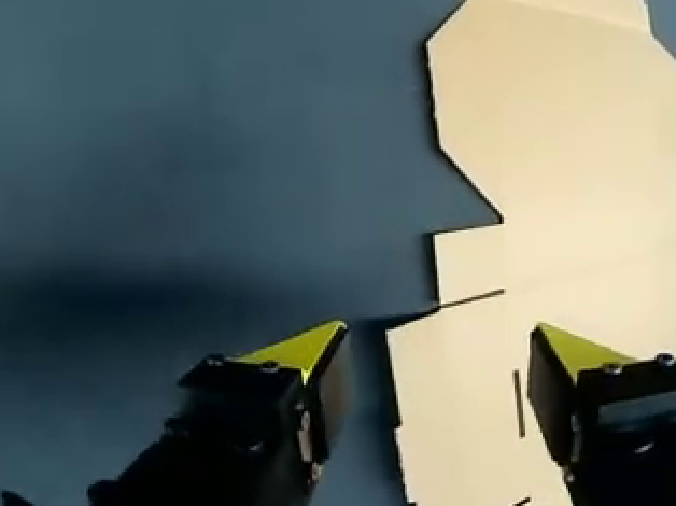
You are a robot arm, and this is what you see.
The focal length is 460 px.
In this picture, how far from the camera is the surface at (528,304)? 23.8 cm
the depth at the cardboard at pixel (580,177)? 24.8 cm
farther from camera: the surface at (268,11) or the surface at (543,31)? the surface at (543,31)
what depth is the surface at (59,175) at 17.9 cm
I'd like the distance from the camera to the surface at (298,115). 20.7 cm
